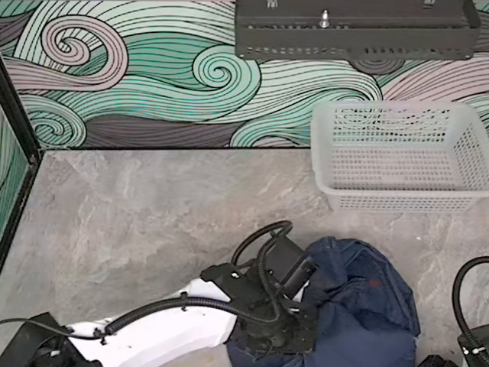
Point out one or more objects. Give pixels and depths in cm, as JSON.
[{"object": "white perforated plastic basket", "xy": [369, 155], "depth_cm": 123.9}]
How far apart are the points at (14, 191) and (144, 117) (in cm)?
32.6
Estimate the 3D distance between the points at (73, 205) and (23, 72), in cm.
28.9
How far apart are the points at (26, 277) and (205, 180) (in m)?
0.403
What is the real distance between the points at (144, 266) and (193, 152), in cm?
31.8
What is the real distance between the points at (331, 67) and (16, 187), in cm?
73.1
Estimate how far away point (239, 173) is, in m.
1.218
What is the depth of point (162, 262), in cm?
105.0
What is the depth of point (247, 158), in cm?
123.7
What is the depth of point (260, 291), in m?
0.650
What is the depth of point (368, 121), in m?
1.239
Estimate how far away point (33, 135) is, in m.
1.250
